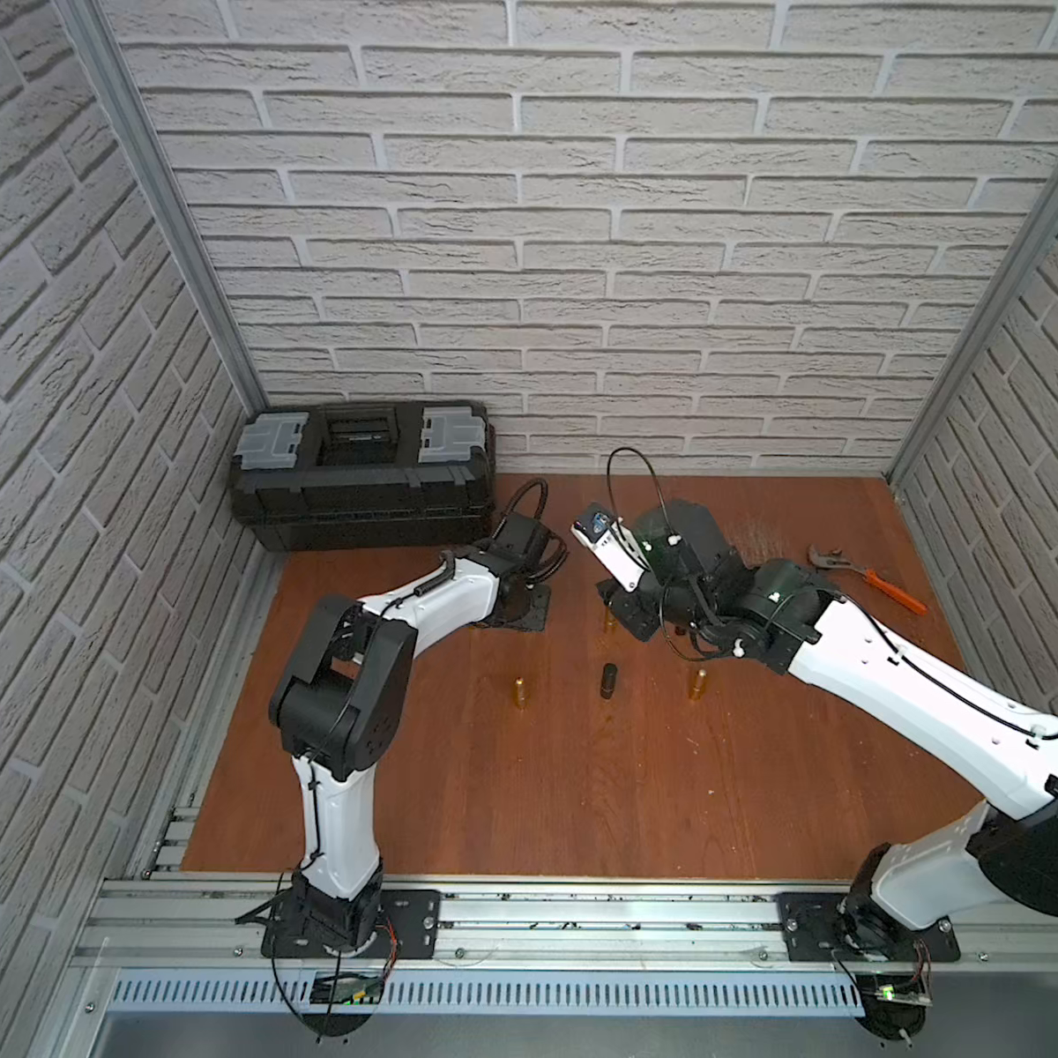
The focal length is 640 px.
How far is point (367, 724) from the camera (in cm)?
51.0
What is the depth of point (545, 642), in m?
1.00
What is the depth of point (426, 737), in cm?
90.2
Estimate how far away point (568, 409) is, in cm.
116.3
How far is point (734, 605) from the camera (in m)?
0.52
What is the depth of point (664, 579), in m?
0.56
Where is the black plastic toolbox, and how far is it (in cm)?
(371, 473), 98.2 cm
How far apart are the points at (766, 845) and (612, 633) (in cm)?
35.9
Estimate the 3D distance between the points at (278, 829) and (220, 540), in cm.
47.0
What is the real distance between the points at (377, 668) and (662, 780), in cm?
50.4
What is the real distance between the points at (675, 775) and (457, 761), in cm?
30.2
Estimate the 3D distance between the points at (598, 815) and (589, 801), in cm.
2.1
